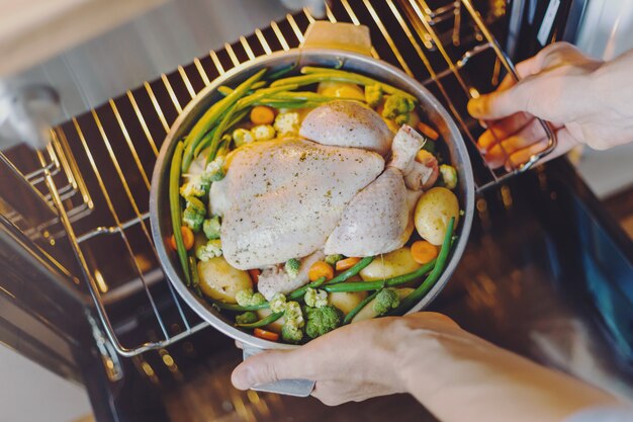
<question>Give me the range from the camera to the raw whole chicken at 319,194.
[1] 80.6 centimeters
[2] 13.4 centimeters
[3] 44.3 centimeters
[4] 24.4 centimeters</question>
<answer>1</answer>
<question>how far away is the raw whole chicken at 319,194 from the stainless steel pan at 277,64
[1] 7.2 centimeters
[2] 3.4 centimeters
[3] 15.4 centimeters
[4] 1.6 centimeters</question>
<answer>3</answer>
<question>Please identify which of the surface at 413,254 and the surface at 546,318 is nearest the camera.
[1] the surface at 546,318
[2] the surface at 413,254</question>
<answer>2</answer>
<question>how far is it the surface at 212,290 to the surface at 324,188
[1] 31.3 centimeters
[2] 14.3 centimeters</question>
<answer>2</answer>
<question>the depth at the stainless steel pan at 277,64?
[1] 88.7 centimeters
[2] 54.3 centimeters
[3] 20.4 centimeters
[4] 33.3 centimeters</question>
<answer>1</answer>
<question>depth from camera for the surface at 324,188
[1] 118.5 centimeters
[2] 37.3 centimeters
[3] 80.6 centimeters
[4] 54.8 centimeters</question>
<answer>3</answer>
